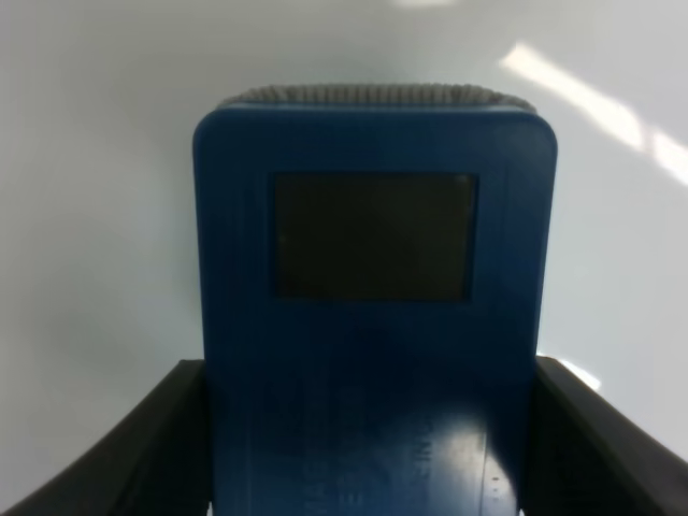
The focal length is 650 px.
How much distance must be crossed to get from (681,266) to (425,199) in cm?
11.8

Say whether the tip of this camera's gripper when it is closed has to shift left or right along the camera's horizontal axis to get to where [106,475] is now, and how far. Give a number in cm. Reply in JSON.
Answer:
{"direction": "left", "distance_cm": 3.4}

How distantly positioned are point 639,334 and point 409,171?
0.121 metres

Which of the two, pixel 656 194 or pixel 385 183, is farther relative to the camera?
pixel 656 194

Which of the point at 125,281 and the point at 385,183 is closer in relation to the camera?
the point at 385,183

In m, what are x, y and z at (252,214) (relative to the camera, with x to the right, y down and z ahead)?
(-0.014, -0.008, 0.102)

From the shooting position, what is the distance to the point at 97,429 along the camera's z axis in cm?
20.4

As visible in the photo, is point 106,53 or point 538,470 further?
point 106,53

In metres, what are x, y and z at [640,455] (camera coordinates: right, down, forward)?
(0.039, 0.025, 0.086)

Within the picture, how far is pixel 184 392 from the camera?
102 millimetres

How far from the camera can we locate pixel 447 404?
0.353ft

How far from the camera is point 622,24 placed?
0.171 meters

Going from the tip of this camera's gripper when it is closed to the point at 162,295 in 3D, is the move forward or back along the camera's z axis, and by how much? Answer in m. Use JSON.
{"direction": "forward", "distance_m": 0.073}

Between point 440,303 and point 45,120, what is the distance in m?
0.133

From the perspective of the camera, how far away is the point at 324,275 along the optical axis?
0.104 metres

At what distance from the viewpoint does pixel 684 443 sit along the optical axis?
0.198 meters

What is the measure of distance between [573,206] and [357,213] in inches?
3.97

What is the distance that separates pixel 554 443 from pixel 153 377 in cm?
13.4

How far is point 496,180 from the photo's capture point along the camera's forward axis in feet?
0.327

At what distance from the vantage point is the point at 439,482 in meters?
0.111

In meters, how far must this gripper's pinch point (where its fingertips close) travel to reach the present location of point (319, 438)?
0.013

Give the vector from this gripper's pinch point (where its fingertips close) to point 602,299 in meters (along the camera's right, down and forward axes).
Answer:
(0.070, -0.020, 0.067)

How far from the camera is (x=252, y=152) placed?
0.327 feet

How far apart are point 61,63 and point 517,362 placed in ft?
0.477

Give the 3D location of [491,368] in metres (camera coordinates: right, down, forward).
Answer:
(0.025, 0.017, 0.106)
